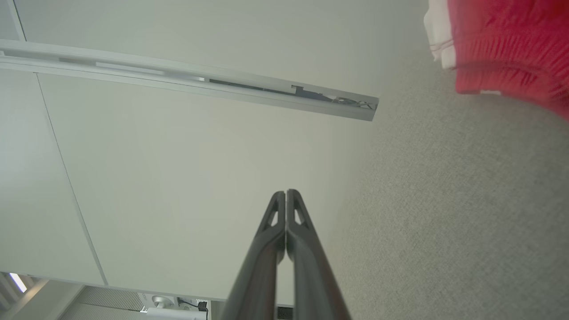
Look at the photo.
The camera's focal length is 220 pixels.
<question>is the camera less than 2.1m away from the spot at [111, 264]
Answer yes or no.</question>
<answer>Yes</answer>
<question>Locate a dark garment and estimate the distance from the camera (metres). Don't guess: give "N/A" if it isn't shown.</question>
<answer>N/A</answer>
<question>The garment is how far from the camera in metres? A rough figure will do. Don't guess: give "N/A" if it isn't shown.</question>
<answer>0.11</answer>
